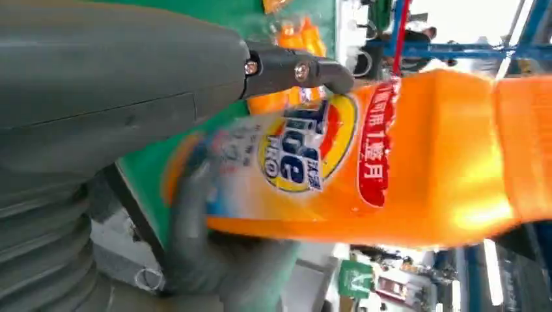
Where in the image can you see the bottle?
(403,156)

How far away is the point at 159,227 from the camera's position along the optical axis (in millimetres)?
330
